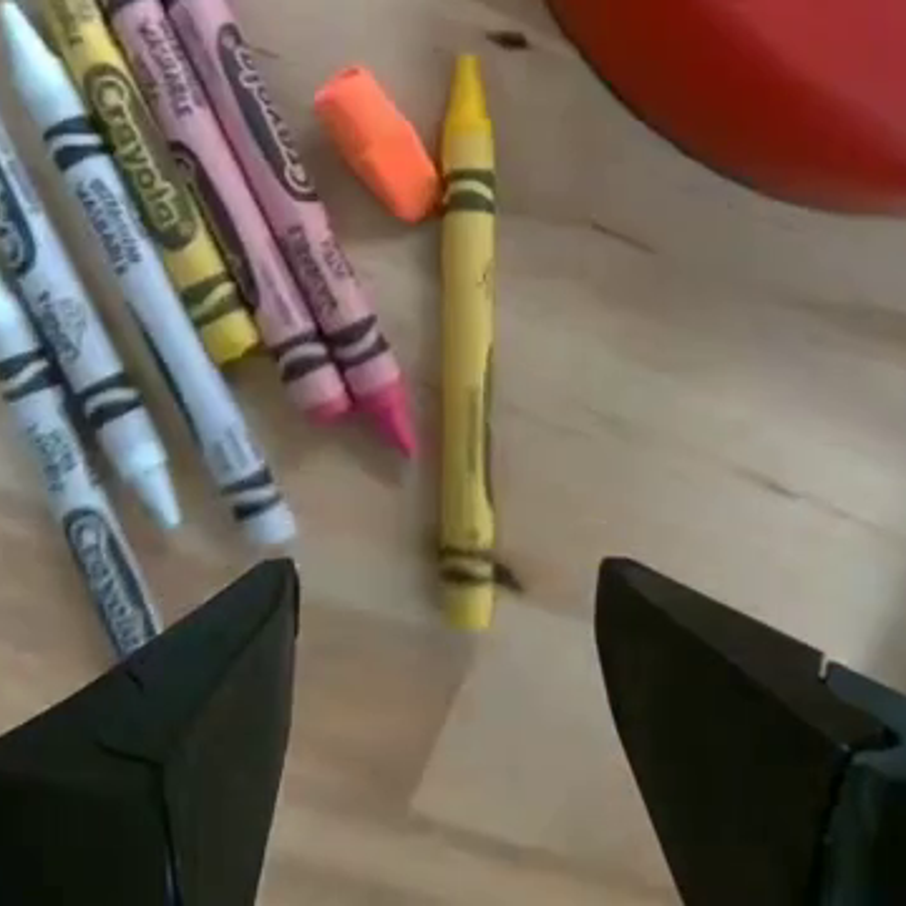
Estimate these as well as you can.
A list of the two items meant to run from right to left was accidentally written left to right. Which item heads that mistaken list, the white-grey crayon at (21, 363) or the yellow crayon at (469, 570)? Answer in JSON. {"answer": "the white-grey crayon"}
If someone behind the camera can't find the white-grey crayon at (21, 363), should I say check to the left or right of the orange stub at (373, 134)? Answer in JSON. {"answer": "left"}
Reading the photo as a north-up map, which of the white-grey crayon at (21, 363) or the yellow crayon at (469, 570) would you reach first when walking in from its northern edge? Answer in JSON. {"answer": "the white-grey crayon"}
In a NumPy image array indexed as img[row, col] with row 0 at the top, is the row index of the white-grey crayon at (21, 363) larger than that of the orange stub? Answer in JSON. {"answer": "yes"}
